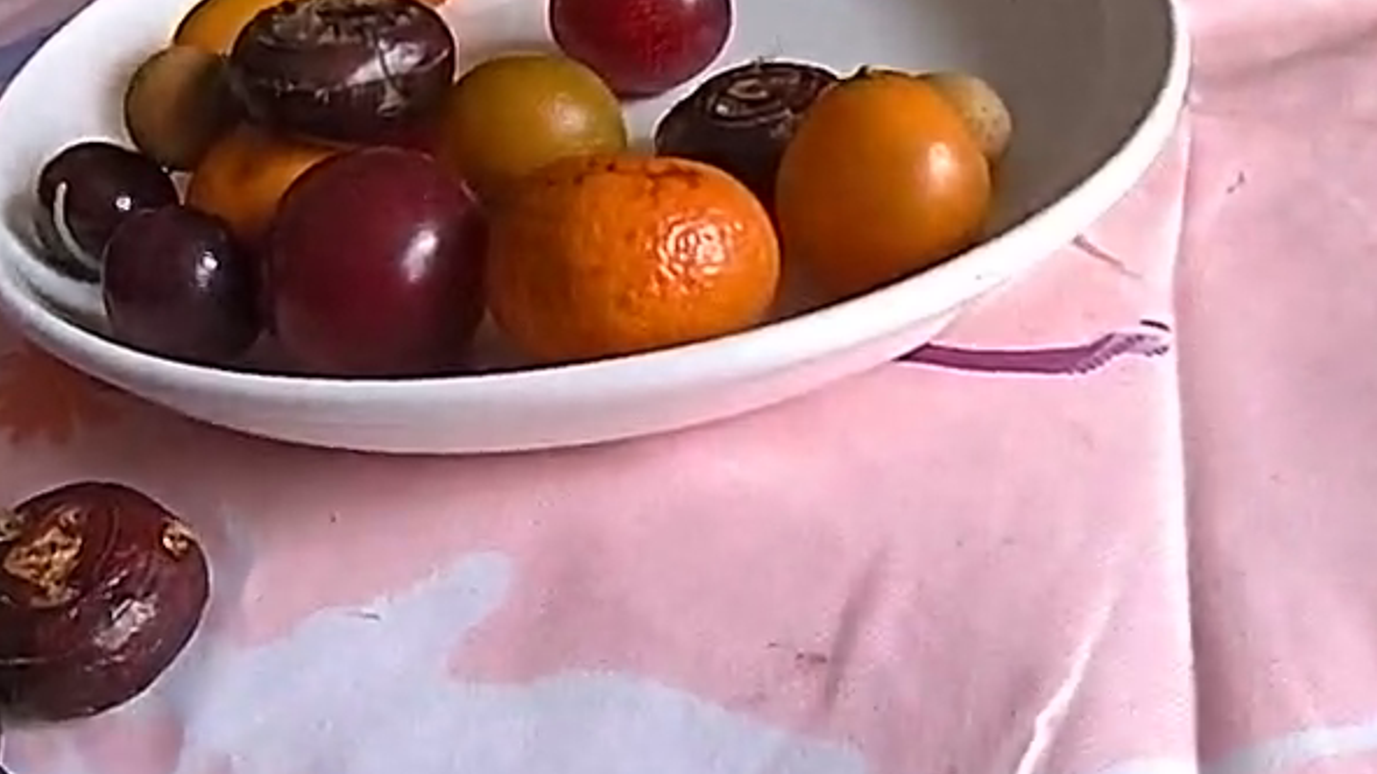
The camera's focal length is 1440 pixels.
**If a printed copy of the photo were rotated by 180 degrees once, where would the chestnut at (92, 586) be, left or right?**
Right

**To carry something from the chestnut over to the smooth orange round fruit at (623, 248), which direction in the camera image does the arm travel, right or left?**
Right

